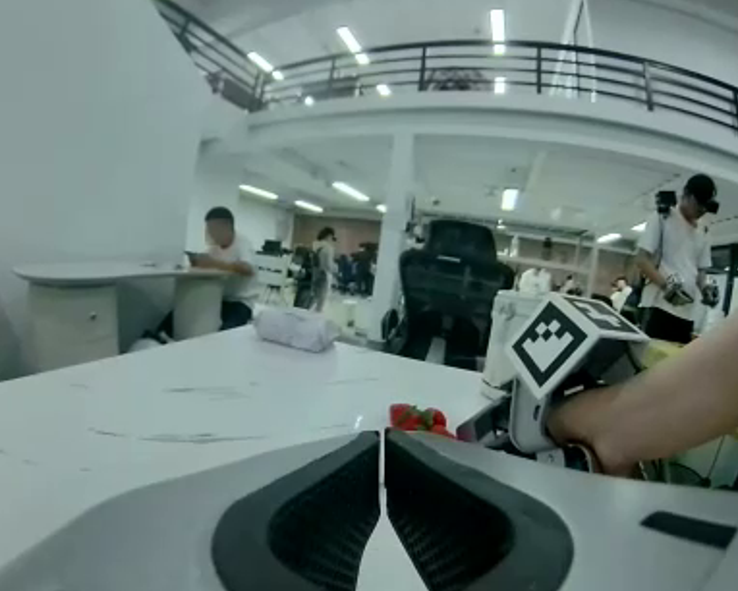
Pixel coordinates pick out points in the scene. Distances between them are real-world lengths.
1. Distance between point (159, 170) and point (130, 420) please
Approximately 6.4 ft.
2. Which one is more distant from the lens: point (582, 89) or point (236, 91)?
Point (236, 91).
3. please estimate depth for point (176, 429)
Approximately 0.9 ft.
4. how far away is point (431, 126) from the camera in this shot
Approximately 9.5 ft.
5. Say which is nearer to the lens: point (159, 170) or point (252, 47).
Point (159, 170).
